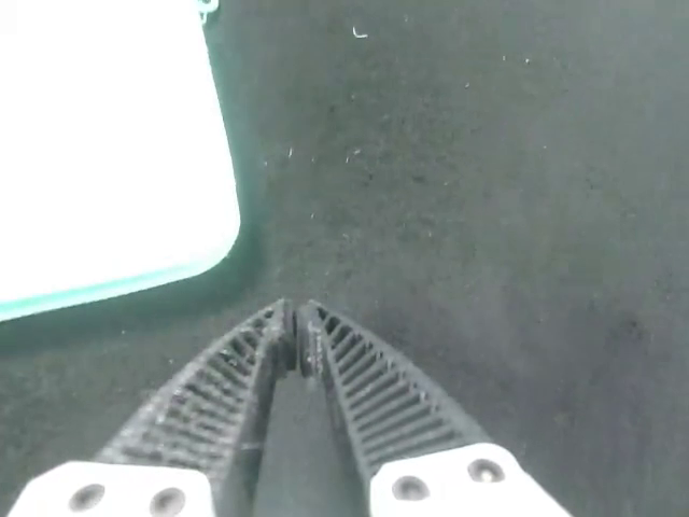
**From where this photo was taken, how far away is the surface at x=391, y=152? I need it in meters. Reply in plain English.**
About 0.201 metres from the camera.

**What's the depth to the surface at x=576, y=105? I need it in meters. Reply in plain English.**
I'd estimate 0.222 metres.

**What's the depth of the surface at x=31, y=303 in this frame? I need it in meters. Reply in plain English.**
I'd estimate 0.162 metres.

**Find the distance between the surface at x=363, y=137 and the camera. I need it in meters. Reply in plain English.**
It's about 0.202 metres away.

**What's the extra depth of the surface at x=594, y=51 beyond the surface at x=55, y=166? I need it in meters. Reply in plain English.**
About 0.064 metres.

**Tell me the distance from the camera to the surface at x=395, y=64. I need it in meters. Reply in plain English.**
Its depth is about 0.219 metres.

